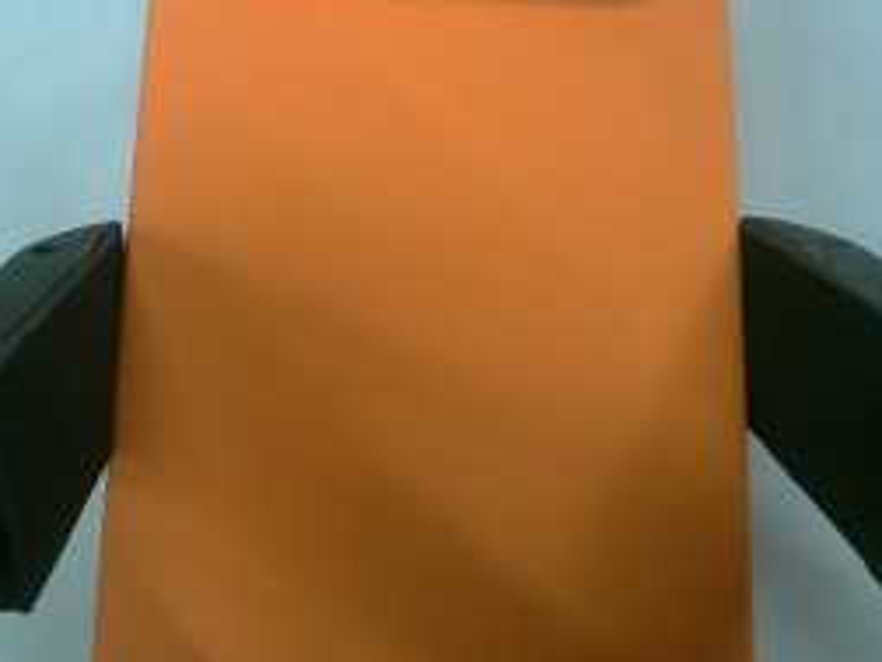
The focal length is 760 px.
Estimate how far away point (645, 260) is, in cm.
8.1
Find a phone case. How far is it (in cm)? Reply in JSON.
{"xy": [428, 481], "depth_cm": 7.6}
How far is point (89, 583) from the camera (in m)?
0.135
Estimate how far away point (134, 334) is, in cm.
7.9
